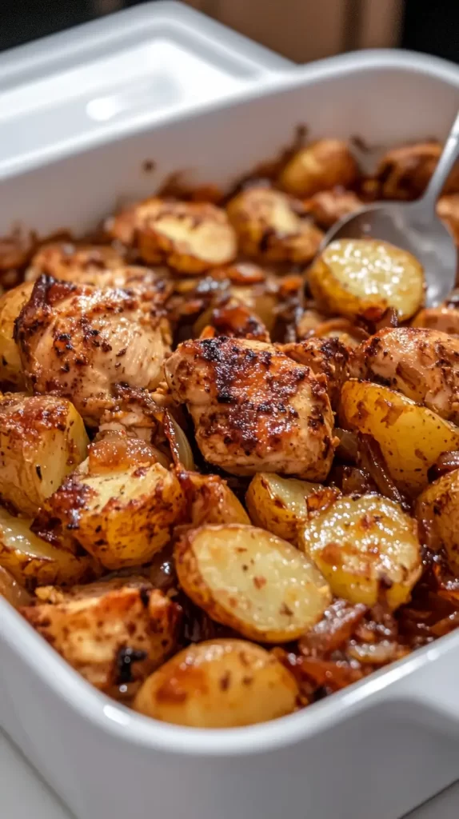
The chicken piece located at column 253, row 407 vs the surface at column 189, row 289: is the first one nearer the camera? Yes
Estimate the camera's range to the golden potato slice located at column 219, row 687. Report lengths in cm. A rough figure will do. 43 cm
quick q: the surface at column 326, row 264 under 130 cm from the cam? Yes
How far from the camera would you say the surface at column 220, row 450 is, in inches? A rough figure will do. 20 in
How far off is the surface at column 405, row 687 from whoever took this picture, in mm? 421 mm
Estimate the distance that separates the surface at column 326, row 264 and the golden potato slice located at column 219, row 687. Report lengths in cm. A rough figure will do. 26 cm
